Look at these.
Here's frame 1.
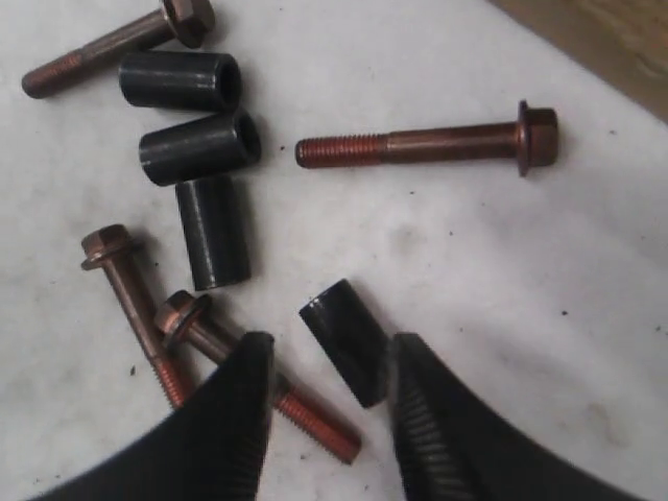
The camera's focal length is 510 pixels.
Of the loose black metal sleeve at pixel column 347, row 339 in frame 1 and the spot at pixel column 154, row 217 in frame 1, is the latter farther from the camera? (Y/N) Y
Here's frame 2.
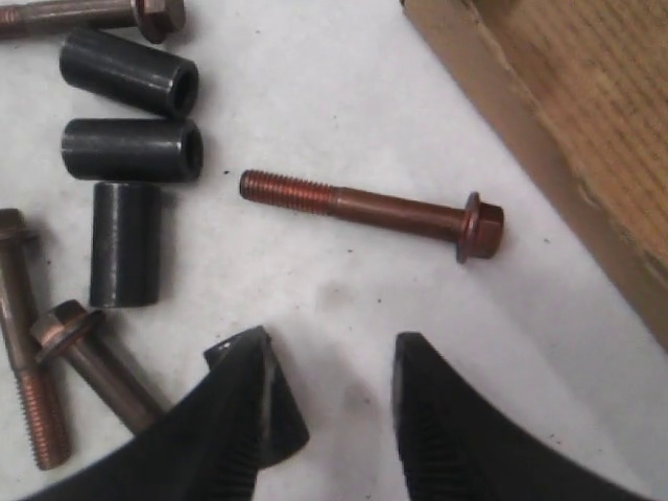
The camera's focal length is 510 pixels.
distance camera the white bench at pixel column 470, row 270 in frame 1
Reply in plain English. 15.3 cm, roughly.
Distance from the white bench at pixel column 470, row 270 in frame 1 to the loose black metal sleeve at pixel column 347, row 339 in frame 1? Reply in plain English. Looks like 4.2 cm.
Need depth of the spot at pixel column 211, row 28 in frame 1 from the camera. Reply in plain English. 16.6 cm from the camera.
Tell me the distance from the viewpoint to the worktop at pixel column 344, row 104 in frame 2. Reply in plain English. I'd estimate 15.6 cm.
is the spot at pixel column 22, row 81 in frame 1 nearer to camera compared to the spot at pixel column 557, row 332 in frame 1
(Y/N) N
